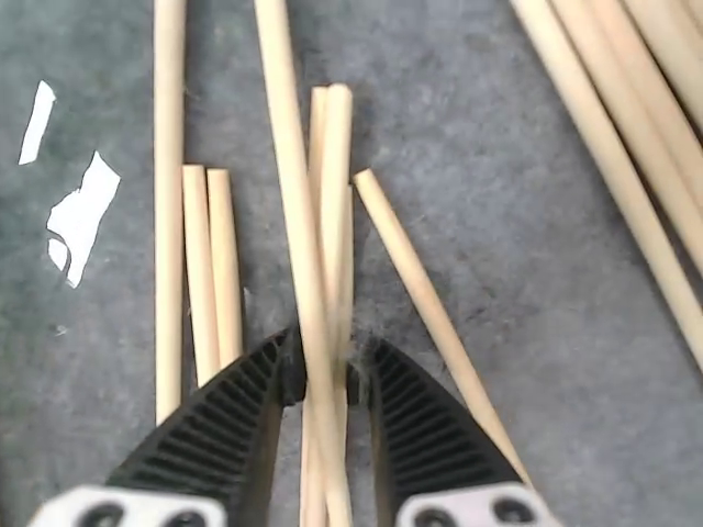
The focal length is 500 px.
Which one is farther, camera-wise: point column 88, row 479 or point column 577, row 51? Answer: Point column 88, row 479.
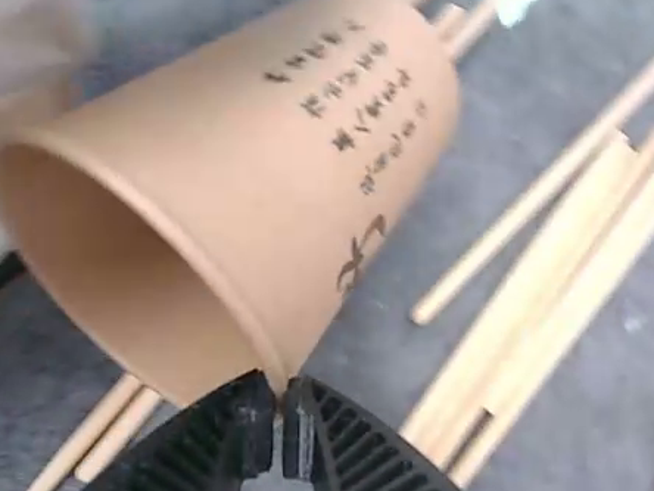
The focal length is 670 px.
Which one is farther, camera-wise: point column 352, row 416 or point column 503, row 198? Answer: Point column 503, row 198.
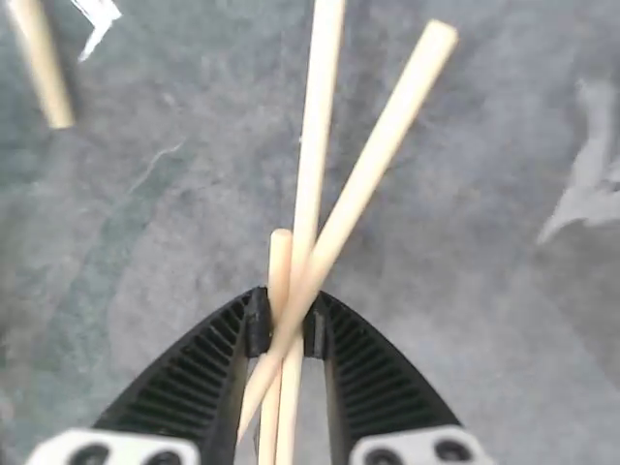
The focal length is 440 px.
Which one is farther, camera-wise: point column 84, row 366 or point column 434, row 213? Answer: Point column 84, row 366.
